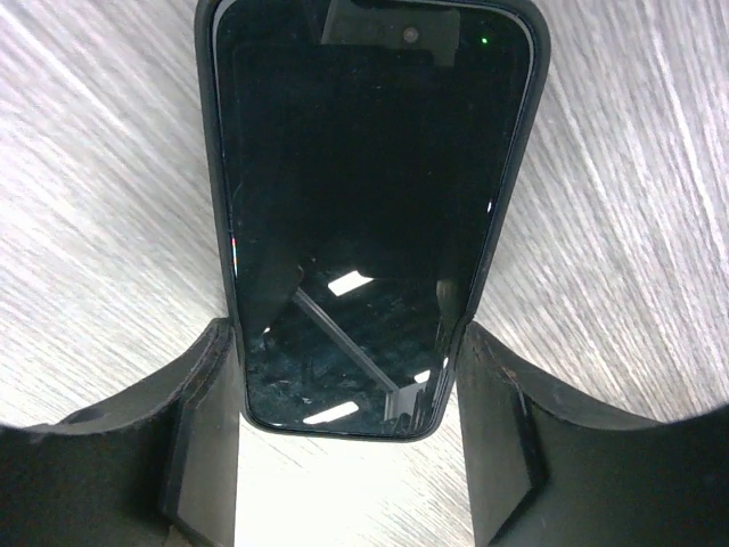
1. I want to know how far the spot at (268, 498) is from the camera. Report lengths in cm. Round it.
22 centimetres
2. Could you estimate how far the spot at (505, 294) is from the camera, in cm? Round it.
15 centimetres
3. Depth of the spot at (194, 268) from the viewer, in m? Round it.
0.14 metres
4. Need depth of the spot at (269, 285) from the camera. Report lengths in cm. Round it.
13 centimetres
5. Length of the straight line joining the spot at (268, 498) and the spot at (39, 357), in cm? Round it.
12 centimetres
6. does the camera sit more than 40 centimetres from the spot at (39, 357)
no
